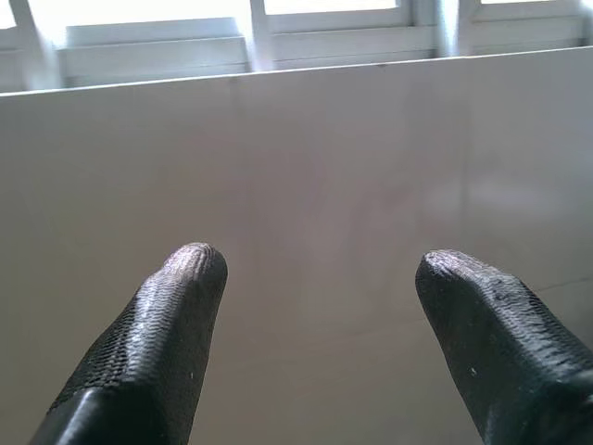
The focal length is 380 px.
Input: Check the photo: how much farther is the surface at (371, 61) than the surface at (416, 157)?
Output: 0.050 metres.
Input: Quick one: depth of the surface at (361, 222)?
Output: That's 0.327 metres.
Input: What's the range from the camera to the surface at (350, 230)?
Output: 0.327 metres from the camera.
